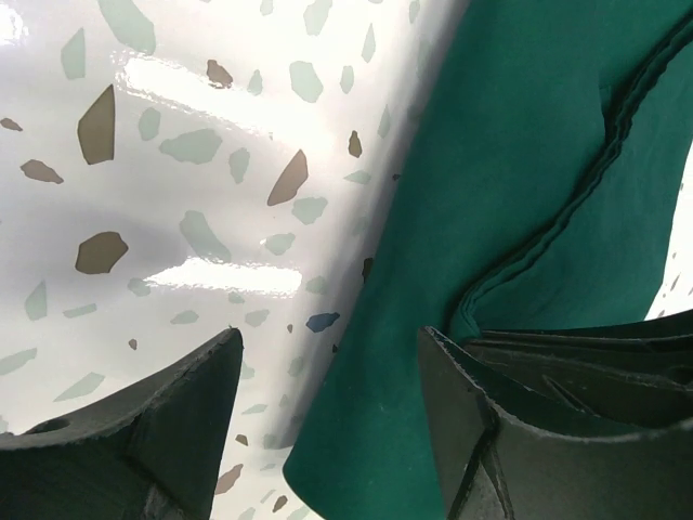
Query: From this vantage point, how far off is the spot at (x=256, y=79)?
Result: About 164 mm.
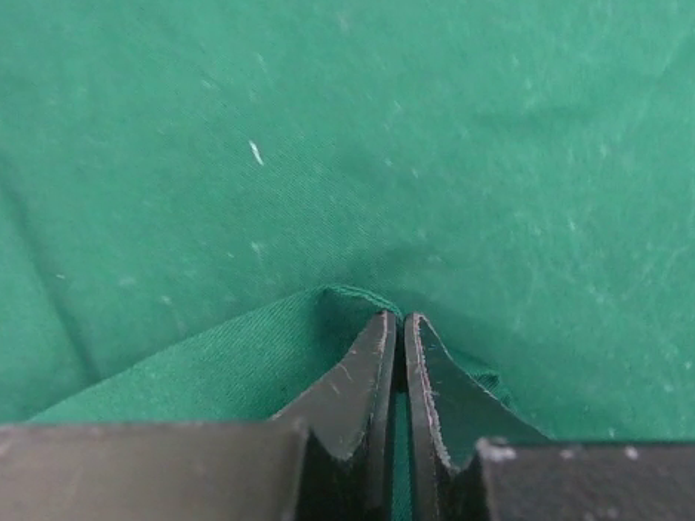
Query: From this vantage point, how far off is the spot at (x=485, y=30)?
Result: About 168 mm.
